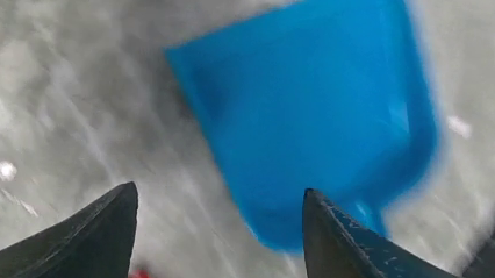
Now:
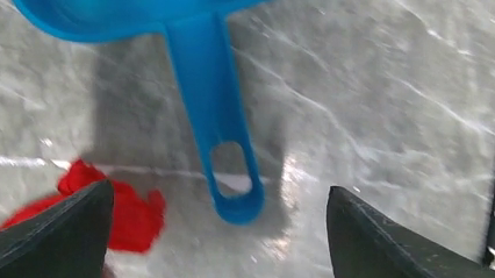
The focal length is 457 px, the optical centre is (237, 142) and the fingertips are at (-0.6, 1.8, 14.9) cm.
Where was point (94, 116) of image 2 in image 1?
[168, 244]
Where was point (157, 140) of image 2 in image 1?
out of view
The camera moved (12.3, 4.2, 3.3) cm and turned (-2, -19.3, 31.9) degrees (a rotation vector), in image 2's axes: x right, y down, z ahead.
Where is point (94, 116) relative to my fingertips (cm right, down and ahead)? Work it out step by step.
In image 1: (168, 244)
Lens distortion: small
With the camera's turn undone = (168, 244) rotated by (2, 19.3, -31.9) degrees = (377, 209)
Parallax in x = 377 − 94 = 283 px
Pixels from centre = 377 − 237 = 140 px
Depth = (focal length × move right − pixels from centre × move ahead) / parallax = (457 × 12.3 − 140 × 3.3) / 283 = (5621.1 − 462) / 283 = 5159.1 / 283 = 18.2 cm
Right of the camera = (x − centre x) × depth / focal length = (94 − 237) × 18.2 / 457 = -5.7 cm
Down from the camera = (y − centre y) × depth / focal length = (116 − 142) × 18.2 / 457 = -1.0 cm
Offset = (right, down, depth) − fingertips = (-5.7, -1.0, 18.2) − (-0.6, 1.8, 14.9) = (-5.1, -2.8, 3.3) cm
Is that point where the fingertips would close? no
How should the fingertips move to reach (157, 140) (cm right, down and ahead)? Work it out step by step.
In image 1: out of view, so can't triangulate
Depth ≈ 18.5 cm
Right of the camera = (x − centre x) × depth / focal length = (157 − 237) × 18.5 / 457 = -3.2 cm
Down from the camera = (y − centre y) × depth / focal length = (140 − 142) × 18.5 / 457 = -0.1 cm
Offset = (right, down, depth) − fingertips = (-3.2, -0.1, 18.5) − (-0.6, 1.8, 14.9) = (-2.6, -1.9, 3.6) cm
Is that point where the fingertips would close? no
